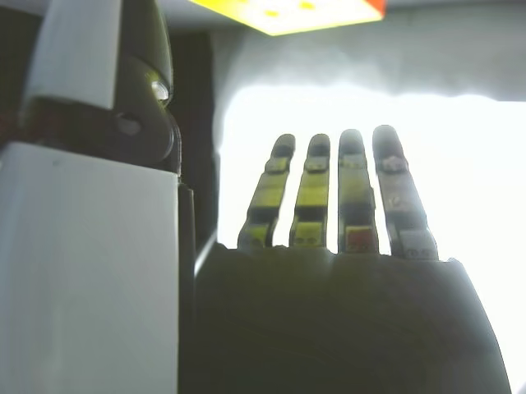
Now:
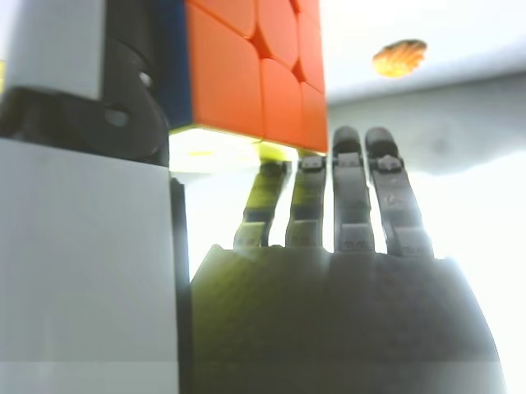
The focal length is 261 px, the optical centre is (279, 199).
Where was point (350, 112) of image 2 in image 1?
[412, 32]
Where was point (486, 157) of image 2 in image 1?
out of view
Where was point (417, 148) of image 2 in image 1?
[474, 78]
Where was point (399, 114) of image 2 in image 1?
[464, 39]
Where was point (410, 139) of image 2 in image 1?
[468, 68]
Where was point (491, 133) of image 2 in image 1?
out of view
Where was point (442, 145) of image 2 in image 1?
[501, 78]
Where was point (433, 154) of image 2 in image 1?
[489, 87]
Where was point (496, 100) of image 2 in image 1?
out of view
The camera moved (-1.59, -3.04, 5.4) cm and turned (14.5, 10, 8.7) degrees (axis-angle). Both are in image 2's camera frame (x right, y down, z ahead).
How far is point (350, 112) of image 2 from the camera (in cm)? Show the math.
Match in image 1: (412, 32)
Lens distortion: too large to triangulate
Depth by eye ≈ 39.5 cm
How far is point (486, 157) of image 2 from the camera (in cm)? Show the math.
Match in image 1: out of view, so can't triangulate
Depth by eye ≈ 32.5 cm
